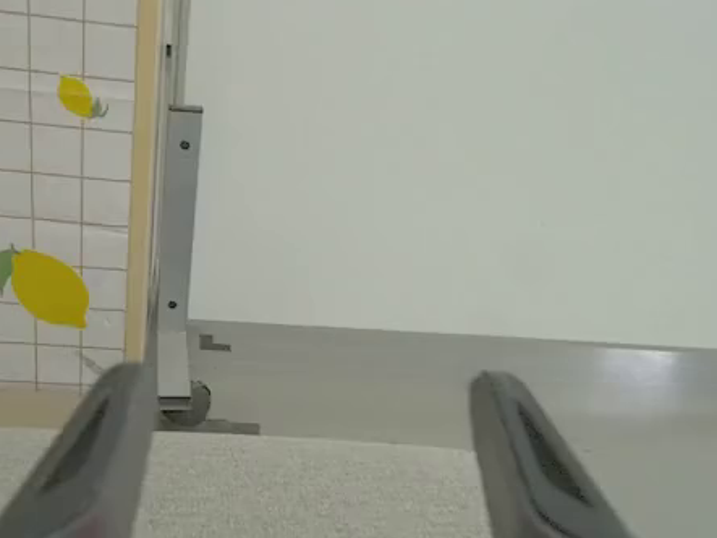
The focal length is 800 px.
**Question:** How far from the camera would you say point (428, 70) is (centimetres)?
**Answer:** 100.0cm.

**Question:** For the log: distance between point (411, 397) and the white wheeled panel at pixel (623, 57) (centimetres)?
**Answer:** About 52.4cm, straight-line.

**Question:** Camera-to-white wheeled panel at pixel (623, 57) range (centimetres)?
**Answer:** 103.7cm.

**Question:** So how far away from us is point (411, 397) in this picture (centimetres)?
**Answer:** It's 115.8cm away.

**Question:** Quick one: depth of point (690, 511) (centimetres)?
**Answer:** Depth: 102.4cm.

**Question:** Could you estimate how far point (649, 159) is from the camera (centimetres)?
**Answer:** Around 110.2cm.

